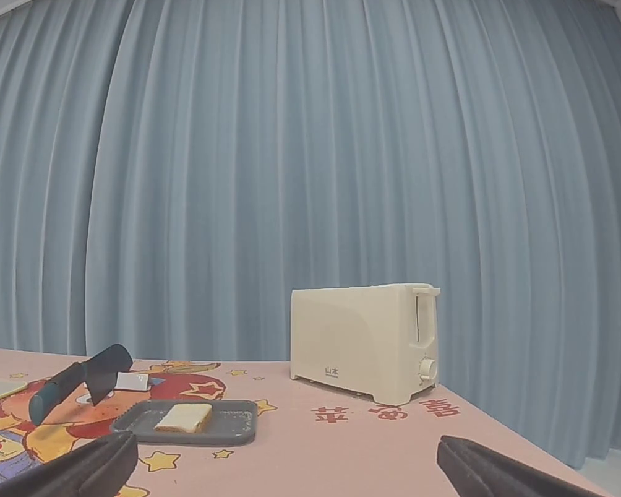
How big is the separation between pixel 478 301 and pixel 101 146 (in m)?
1.681

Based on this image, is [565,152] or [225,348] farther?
[565,152]

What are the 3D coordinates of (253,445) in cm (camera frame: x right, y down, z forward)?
(-5.4, 19.2, 27.9)

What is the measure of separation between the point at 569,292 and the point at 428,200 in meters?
0.756

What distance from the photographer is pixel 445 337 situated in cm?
116.4

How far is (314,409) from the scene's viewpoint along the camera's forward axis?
1.255 ft

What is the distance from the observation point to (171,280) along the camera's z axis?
1185 millimetres

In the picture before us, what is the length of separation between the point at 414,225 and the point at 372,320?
0.881 metres

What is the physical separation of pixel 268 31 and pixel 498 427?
1.651 metres

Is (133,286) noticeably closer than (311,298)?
No

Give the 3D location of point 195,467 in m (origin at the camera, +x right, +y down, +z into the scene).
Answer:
(-0.097, 0.187, 0.230)

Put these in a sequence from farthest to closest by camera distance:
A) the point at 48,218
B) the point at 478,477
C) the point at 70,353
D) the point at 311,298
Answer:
the point at 48,218 > the point at 70,353 > the point at 311,298 > the point at 478,477

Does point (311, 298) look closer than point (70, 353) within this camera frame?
Yes

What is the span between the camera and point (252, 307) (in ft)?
3.829

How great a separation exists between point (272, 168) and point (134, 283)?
0.703 meters

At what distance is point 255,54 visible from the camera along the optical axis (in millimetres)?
1333

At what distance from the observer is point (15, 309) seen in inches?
44.43

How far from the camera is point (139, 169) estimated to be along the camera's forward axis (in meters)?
1.217

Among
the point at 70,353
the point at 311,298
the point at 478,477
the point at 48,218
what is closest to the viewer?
the point at 478,477

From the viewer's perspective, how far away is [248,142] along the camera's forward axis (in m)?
1.262

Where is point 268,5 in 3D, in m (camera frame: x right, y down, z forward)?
(-0.187, -1.192, 1.385)

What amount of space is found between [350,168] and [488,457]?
48.74 inches

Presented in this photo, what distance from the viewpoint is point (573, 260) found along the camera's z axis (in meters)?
1.207
